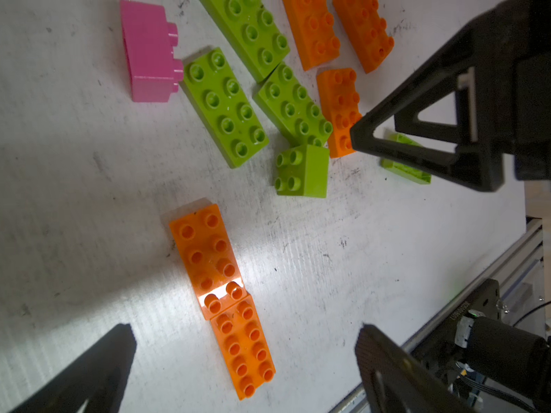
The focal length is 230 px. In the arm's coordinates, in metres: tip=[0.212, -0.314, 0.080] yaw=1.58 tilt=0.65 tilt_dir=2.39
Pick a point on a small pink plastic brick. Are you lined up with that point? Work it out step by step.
Small pink plastic brick: at (151, 54)
Where the gripper would land, going straight down: (206, 293)
Gap right in the image ≈ -0.032 m
Gap up in the image ≈ 0.116 m
Image right, in the arm's axes = (cos(yaw), sin(yaw)) = (cos(1.58), sin(1.58)) = (-0.009, 1.000)
Image up, in the arm's axes = (-sin(yaw), cos(yaw)) = (-1.000, -0.009)
Move = gap right × image right + gap up × image up = -0.032 × (-0.009, 1.000) + 0.116 × (-1.000, -0.009) = (-0.116, -0.033) m
Target = tip + move = (0.212, -0.314) + (-0.116, -0.033) = (0.096, -0.347) m
Length of the move = √((-0.116)² + (-0.033)²) = 0.121 m
Lined up (within 0.02 m)? 0.121 ≥ 0.02, so no
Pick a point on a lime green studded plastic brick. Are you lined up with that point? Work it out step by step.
Lime green studded plastic brick: at (225, 107)
Where the gripper would land, going straight down: (206, 293)
Gap right in the image ≈ 0.013 m
Gap up in the image ≈ 0.107 m
Image right, in the arm's axes = (cos(yaw), sin(yaw)) = (cos(1.58), sin(1.58)) = (-0.009, 1.000)
Image up, in the arm's axes = (-sin(yaw), cos(yaw)) = (-1.000, -0.009)
Move = gap right × image right + gap up × image up = 0.013 × (-0.009, 1.000) + 0.107 × (-1.000, -0.009) = (-0.107, 0.012) m
Target = tip + move = (0.212, -0.314) + (-0.107, 0.012) = (0.105, -0.302) m
Length of the move = √((-0.107)² + 0.012²) = 0.108 m
Lined up (within 0.02 m)? 0.108 ≥ 0.02, so no
